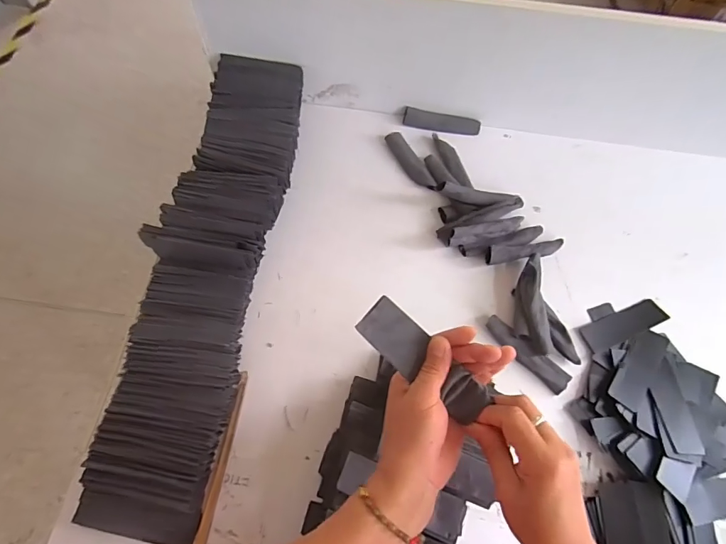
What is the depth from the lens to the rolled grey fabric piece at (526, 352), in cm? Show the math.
Edge pixels: (488, 318), (566, 387)
Actual size parallel to the image plane ~ 16.5 cm
Size in the image = sqrt((566 - 488)**2 + (387 - 318)**2) = 104 px
Focal length ~ 420 px
Depth = focal length * actual size / size in the image = 420 * 16.5 / 104 = 66.6 cm
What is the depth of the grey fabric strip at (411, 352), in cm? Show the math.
Edge pixels: (366, 313), (481, 412)
Actual size parallel to the image plane ~ 13.4 cm
Size in the image = sqrt((481 - 366)**2 + (412 - 313)**2) = 152 px
Depth = focal length * actual size / size in the image = 420 * 13.4 / 152 = 37.0 cm
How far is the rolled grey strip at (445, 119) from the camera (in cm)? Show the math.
Edge pixels: (402, 115), (480, 130)
Actual size parallel to the image plane ~ 15.9 cm
Size in the image = sqrt((480 - 402)**2 + (130 - 115)**2) = 79 px
Depth = focal length * actual size / size in the image = 420 * 15.9 / 79 = 84.5 cm
